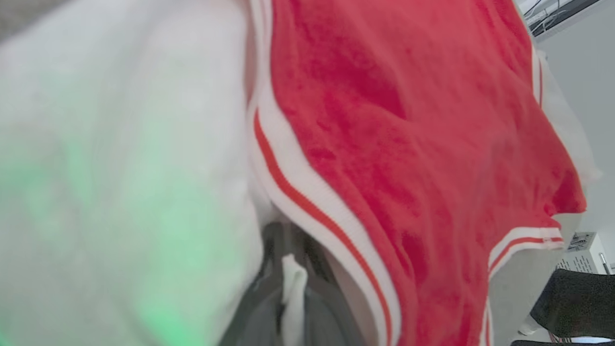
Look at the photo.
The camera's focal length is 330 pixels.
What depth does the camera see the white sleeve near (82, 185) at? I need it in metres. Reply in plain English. From the viewpoint of this photo, the white sleeve near (82, 185) is 0.062 metres away.
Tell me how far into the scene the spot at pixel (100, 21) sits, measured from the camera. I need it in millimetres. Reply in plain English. Along the camera's viewing axis, the spot at pixel (100, 21) is 67 millimetres out.
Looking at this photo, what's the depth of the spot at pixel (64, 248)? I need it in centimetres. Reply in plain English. Measured from the camera, the spot at pixel (64, 248) is 5.9 centimetres away.
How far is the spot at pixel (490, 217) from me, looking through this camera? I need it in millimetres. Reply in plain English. Seen from the camera, the spot at pixel (490, 217) lies at a depth of 172 millimetres.
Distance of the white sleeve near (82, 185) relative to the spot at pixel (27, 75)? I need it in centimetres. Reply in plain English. Measured point to point, the spot at pixel (27, 75) and the white sleeve near (82, 185) are 2.2 centimetres apart.
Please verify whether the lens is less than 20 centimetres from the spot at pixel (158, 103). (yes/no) yes
